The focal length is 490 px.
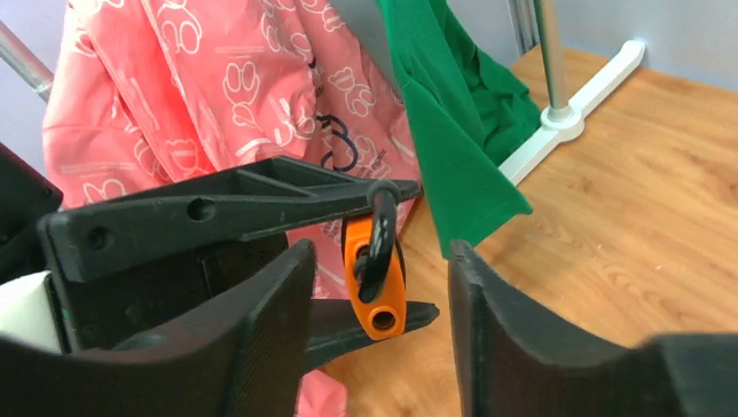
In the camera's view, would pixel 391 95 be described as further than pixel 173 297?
Yes

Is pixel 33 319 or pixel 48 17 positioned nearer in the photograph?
pixel 33 319

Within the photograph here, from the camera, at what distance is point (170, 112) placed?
1.299 feet

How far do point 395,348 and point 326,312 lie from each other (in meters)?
0.360

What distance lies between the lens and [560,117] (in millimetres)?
658

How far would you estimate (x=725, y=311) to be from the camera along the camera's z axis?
0.445 m

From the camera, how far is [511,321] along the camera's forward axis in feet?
0.275

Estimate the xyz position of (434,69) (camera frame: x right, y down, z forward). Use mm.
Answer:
(62, -129, 449)

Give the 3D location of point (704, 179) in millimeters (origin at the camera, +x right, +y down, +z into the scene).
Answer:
(394, -34, 548)

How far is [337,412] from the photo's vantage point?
48.9cm

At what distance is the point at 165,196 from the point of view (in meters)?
0.187

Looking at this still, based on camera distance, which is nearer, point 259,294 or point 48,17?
point 259,294

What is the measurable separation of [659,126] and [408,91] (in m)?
0.439

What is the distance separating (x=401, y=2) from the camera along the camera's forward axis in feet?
1.286

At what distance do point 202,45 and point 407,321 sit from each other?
0.317m

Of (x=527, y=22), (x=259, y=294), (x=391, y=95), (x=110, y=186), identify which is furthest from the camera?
(x=527, y=22)

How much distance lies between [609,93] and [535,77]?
139 mm

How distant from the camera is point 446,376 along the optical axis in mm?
516

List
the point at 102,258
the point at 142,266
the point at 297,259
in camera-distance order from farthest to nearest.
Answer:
1. the point at 142,266
2. the point at 102,258
3. the point at 297,259

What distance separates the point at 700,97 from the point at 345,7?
50.9cm

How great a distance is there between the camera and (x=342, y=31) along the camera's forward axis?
602mm

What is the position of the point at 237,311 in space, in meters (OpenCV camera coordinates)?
(-0.024, 0.019, 0.093)

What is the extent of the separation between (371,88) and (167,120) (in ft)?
0.999
